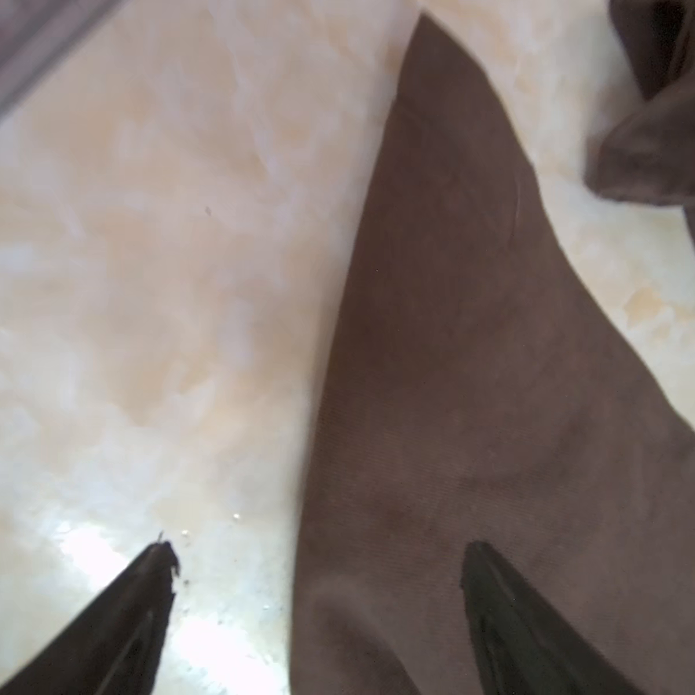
<question>Distance, please: fingertips to the brown trousers at (476,391). I need it in millimetres.</question>
<answer>Approximately 107 mm.</answer>
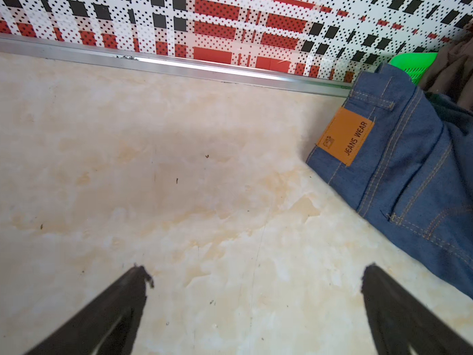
<question>Distance, please: fingertips to the denim trousers at (434,178). I need it in millimetres.</question>
<answer>Approximately 258 mm.</answer>
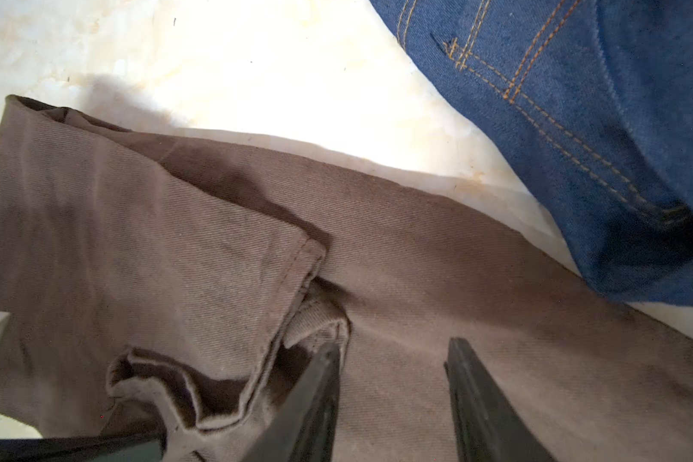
<question>Distance, please: fingertips to the denim trousers at (622,82). I need it in millimetres.</question>
<answer>Approximately 109 mm.</answer>
